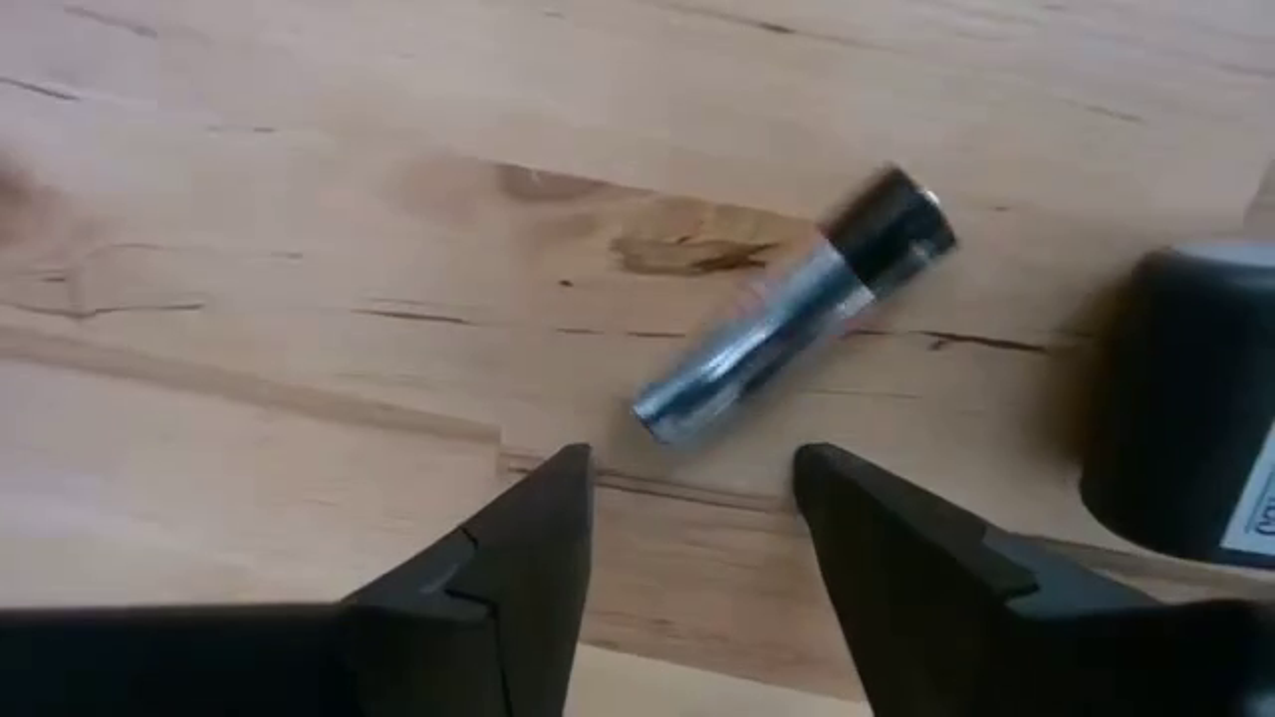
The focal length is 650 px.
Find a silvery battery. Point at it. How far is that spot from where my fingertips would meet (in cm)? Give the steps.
Where the fingertips would meet: at (711, 470), depth ≈ 10.9 cm
Silvery battery: at (887, 236), depth ≈ 8.6 cm
Forward = object depth − fingertip depth = 8.6 − 10.9 = -2.3 cm
Right of the fingertips ≈ 2.1 cm
Down from the fingertips ≈ -3.5 cm
Straight-line distance = √(forward² + right² + down²) = √((-2.3)² + 2.1² + (-3.5)²) = 4.7 cm
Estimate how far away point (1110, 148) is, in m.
0.081
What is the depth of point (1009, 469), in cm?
9.7
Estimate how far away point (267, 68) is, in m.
0.084
